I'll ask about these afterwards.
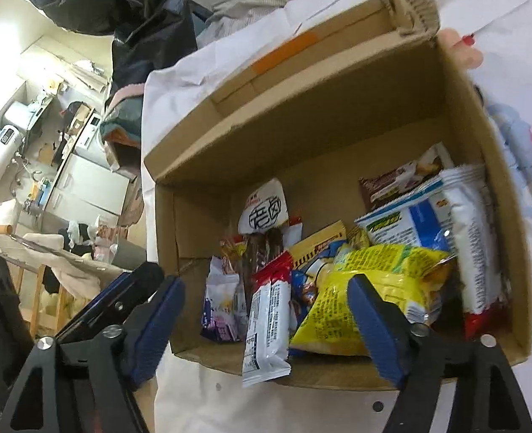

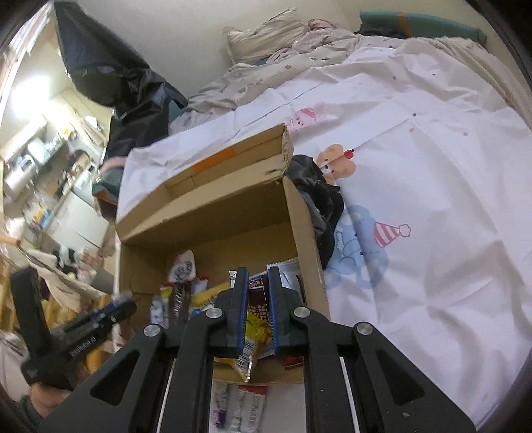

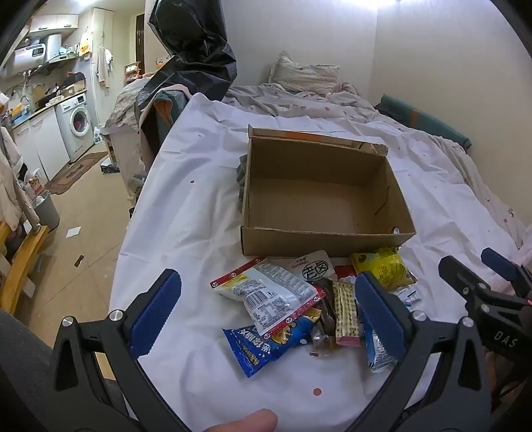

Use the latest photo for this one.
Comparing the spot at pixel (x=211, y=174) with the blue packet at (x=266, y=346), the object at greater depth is the spot at pixel (x=211, y=174).
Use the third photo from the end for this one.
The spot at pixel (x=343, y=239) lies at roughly 223 mm from the camera.
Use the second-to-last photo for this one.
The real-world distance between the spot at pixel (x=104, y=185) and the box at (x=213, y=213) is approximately 501 mm.
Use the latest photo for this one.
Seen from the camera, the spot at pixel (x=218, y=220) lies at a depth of 384 mm.
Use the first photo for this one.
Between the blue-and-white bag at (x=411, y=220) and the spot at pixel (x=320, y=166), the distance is 115 mm.
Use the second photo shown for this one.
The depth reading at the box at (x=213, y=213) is 234 mm.
